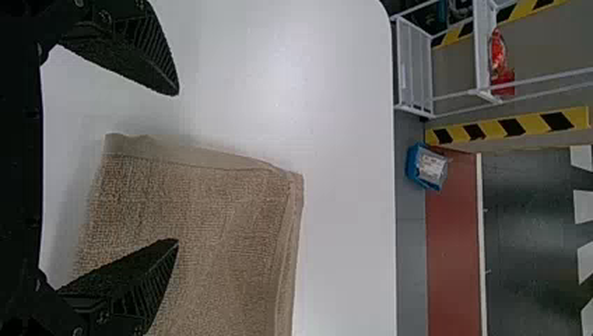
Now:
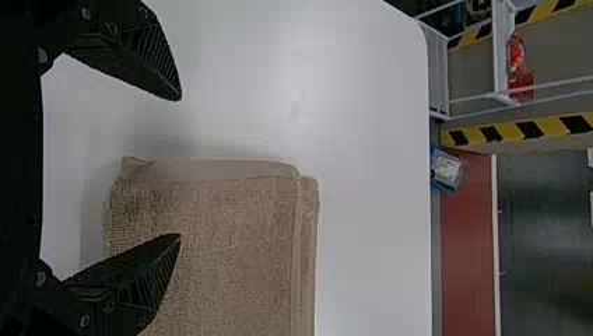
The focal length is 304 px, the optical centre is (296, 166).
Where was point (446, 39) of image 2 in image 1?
[430, 38]
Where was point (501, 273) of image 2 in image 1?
[486, 272]
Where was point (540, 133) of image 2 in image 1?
[522, 131]
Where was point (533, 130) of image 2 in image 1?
[515, 128]
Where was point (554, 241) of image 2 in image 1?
[539, 239]
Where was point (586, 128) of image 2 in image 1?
[567, 125]
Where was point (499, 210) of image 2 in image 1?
[485, 209]
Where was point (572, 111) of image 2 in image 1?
[552, 108]
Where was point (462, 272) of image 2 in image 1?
[448, 271]
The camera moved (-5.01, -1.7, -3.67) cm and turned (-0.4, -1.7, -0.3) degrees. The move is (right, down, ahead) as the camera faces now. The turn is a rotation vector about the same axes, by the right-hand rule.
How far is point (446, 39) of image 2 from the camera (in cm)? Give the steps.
Match in image 1: (430, 38)
Lens distortion: small
Corrected for the turn = (430, 38) rotated by (0.4, 1.7, 0.3) degrees = (442, 34)
Shift in y = 34 - 39 = -5 px, too small to triangulate
Depth by eye ~ 197.4 cm
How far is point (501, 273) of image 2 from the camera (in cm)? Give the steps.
Match in image 1: (486, 272)
Lens distortion: small
Corrected for the turn = (486, 272) rotated by (0.4, 1.7, 0.3) degrees = (498, 273)
Shift in x = 498 - 501 = -3 px, too small to triangulate
Depth by eye ~ 255.6 cm
